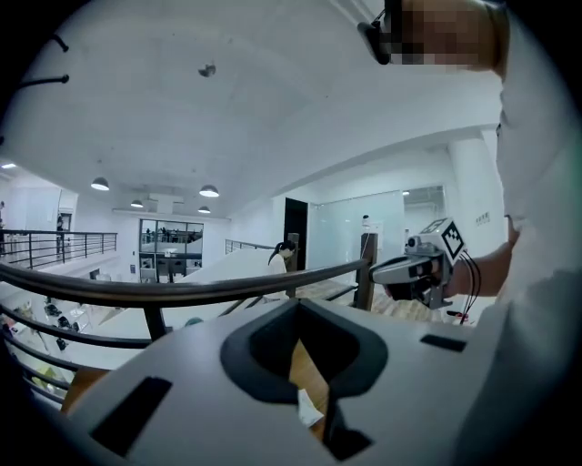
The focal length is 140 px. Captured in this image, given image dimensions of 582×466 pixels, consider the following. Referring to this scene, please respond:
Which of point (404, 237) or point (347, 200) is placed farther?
point (347, 200)

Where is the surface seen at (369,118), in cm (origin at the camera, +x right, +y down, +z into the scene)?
(88.7, -132.9, 121.6)

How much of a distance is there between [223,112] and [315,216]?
3695 mm

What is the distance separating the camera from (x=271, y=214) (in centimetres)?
360.5

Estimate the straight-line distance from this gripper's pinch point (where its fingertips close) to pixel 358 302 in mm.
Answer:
1385

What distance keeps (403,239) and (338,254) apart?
1.726m

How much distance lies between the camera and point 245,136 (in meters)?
2.805

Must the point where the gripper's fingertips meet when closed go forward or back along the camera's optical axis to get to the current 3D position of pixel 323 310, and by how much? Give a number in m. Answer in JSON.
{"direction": "back", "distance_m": 0.024}

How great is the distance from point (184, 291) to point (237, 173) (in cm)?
489.3

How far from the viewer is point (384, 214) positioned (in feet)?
9.538

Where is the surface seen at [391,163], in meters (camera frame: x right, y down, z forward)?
(2.332, -1.647, 2.681)

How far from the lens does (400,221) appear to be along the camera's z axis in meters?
2.601

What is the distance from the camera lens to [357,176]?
337.8cm

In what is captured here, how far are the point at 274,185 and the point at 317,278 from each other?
247.9 cm

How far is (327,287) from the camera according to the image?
3433 millimetres

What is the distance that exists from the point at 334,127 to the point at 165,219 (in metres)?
7.380

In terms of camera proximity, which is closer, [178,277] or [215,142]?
[215,142]

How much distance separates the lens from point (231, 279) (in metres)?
0.513

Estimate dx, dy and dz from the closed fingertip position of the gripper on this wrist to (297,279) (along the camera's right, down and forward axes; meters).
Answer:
(0.013, 0.189, 0.568)

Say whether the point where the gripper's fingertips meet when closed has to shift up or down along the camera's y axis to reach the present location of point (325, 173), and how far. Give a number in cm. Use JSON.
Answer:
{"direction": "up", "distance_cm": 92.5}

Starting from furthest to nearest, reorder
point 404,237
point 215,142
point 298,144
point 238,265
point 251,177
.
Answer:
point 251,177 > point 215,142 > point 404,237 > point 298,144 > point 238,265

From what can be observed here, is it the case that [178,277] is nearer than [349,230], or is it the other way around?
[349,230]

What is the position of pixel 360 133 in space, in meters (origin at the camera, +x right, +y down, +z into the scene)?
(0.794, -1.178, 1.335)

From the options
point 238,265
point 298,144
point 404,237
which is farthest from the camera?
point 404,237

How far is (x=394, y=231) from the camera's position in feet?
8.877

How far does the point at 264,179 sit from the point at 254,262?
2.076 metres

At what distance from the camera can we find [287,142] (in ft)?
8.217
